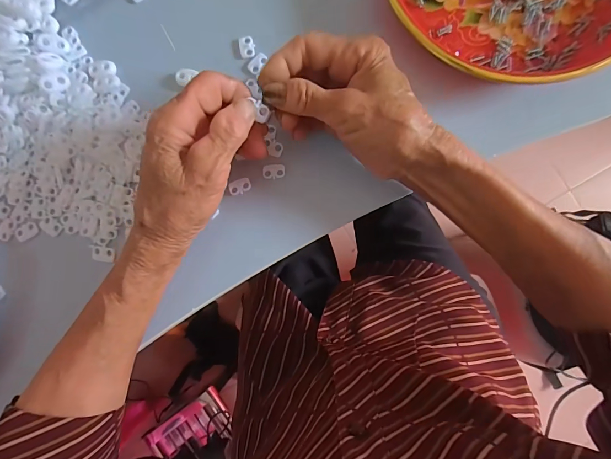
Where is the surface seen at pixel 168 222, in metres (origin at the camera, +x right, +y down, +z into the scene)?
(-0.084, -0.005, 0.204)

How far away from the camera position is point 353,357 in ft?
1.05

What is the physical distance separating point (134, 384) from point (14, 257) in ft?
2.60

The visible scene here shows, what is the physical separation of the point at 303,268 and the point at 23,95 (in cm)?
35.5

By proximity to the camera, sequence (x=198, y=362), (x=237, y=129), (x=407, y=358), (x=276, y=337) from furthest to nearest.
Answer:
(x=198, y=362)
(x=276, y=337)
(x=407, y=358)
(x=237, y=129)

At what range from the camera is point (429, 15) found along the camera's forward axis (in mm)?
274

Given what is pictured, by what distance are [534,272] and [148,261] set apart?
26.0 centimetres

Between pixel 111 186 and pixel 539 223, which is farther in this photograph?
pixel 111 186

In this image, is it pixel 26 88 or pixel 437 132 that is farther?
pixel 26 88

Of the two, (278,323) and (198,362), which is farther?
(198,362)

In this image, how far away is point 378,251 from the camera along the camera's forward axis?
0.49m

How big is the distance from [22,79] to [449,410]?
0.43 meters

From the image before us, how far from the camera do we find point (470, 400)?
267mm

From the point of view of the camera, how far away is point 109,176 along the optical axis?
0.27 m

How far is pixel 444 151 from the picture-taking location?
0.681 ft

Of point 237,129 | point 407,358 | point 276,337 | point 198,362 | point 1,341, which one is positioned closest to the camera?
point 237,129

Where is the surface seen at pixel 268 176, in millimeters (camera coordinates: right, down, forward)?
(-30, -44, 275)

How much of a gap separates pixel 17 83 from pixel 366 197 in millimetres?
298

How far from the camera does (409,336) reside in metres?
0.39

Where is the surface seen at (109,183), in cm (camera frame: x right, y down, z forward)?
(-15.9, -3.7, 27.1)

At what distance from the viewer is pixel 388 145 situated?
8.15 inches

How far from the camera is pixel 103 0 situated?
28.7 centimetres

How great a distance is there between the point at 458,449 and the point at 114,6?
0.43 meters
